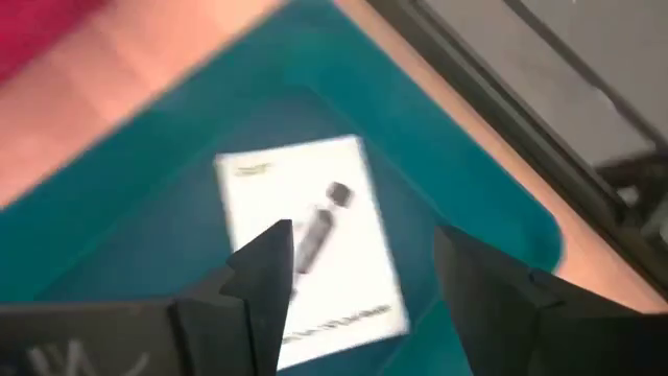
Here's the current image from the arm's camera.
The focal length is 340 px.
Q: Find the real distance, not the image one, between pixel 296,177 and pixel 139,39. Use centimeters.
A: Approx. 13.6 cm
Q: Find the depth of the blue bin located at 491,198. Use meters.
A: Approx. 0.183 m
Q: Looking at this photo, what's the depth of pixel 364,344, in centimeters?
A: Approx. 19.6 cm
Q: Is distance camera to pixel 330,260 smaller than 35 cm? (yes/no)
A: Yes
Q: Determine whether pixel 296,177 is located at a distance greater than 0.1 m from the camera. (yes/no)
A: Yes
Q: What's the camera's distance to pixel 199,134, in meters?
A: Approx. 0.196 m
